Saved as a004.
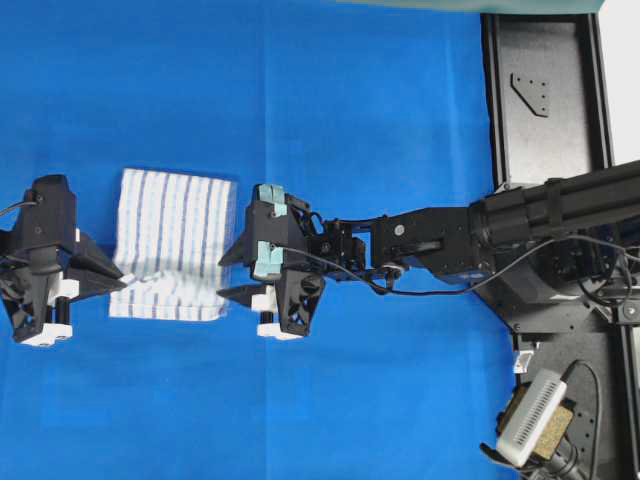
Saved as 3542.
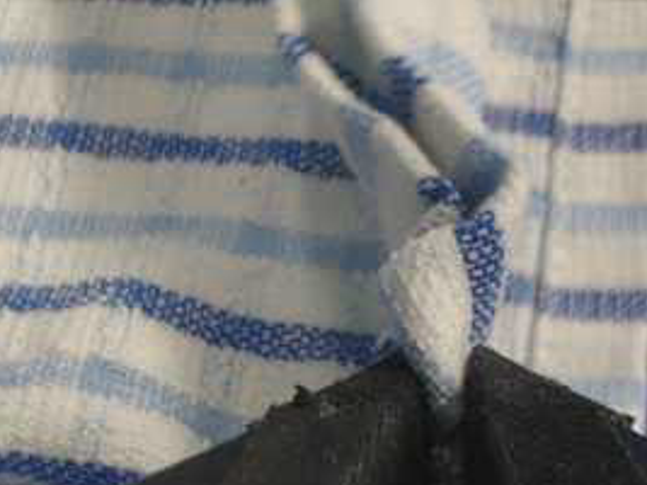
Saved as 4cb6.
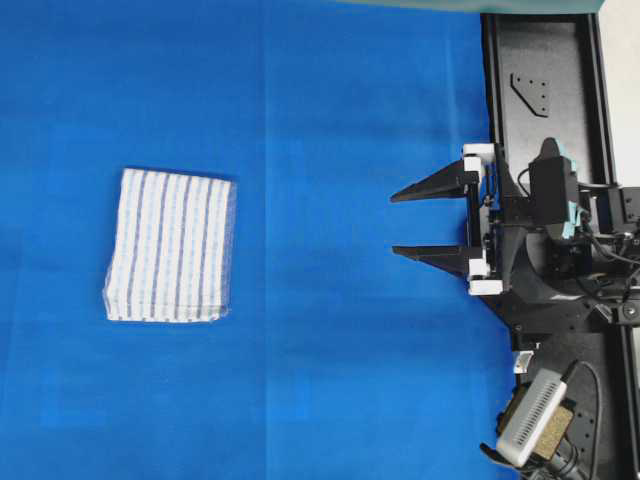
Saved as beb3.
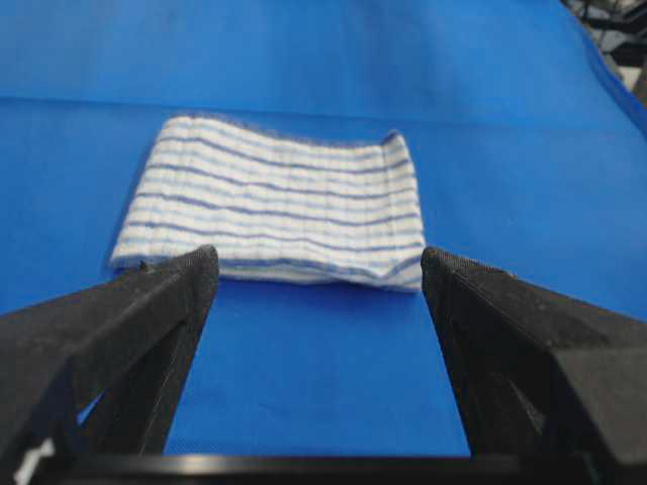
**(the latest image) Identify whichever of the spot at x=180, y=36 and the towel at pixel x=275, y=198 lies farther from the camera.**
The spot at x=180, y=36, by depth.

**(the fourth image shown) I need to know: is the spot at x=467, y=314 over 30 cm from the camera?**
No

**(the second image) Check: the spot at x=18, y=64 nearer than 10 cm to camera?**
No

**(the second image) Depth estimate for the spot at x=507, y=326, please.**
That's 21.6 cm.

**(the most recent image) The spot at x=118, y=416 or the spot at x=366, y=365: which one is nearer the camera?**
That would be the spot at x=118, y=416.

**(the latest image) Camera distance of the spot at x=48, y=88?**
Approximately 51.3 cm.

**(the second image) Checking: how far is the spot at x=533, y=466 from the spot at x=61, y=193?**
Approximately 11.7 cm.

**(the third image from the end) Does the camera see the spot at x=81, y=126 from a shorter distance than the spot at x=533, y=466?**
No

